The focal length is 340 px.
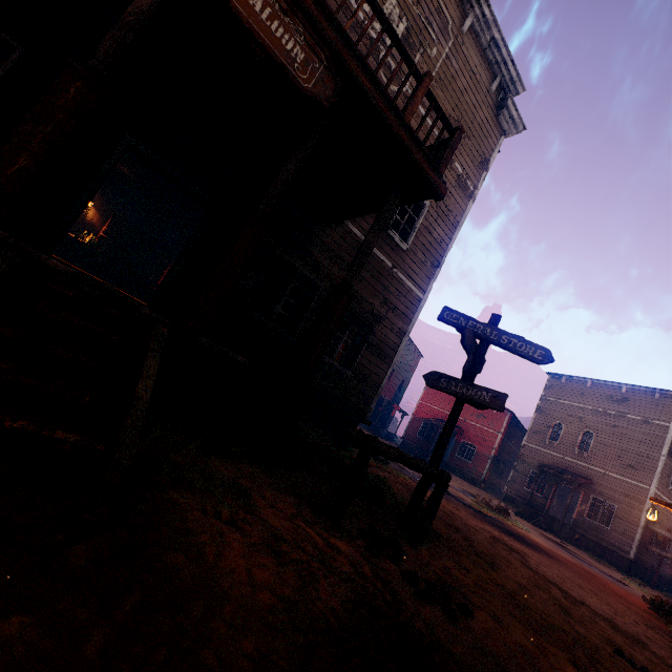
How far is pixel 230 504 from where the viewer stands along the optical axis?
8.33 ft

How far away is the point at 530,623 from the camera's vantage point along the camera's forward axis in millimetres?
3428

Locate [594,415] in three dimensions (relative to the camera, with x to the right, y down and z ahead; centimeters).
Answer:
(1815, 556, 2356)

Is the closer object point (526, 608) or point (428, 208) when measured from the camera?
point (526, 608)

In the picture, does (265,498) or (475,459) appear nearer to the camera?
(265,498)

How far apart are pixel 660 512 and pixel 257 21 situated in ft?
96.3

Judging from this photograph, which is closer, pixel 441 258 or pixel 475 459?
pixel 441 258

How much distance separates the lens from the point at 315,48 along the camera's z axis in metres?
3.81

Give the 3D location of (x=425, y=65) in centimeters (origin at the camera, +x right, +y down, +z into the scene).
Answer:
(241, -725, 901)

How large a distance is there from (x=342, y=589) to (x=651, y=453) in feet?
87.6

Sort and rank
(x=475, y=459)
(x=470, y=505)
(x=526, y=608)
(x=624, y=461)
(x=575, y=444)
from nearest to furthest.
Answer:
1. (x=526, y=608)
2. (x=470, y=505)
3. (x=624, y=461)
4. (x=575, y=444)
5. (x=475, y=459)

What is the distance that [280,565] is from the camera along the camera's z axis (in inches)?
83.7

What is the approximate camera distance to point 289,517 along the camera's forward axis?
2.89m

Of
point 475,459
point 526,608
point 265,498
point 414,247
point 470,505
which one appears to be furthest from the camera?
point 475,459

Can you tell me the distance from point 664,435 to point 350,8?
26684 millimetres

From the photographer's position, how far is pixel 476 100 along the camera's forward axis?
1034cm

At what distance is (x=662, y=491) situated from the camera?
1980cm

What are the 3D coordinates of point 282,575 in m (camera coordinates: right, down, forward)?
(-0.32, 1.44, 2.01)

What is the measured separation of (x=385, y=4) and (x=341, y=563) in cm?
1114

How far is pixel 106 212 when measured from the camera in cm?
1511

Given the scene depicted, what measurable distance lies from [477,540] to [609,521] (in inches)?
825

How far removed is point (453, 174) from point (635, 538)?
74.7 feet

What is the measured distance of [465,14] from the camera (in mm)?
9578
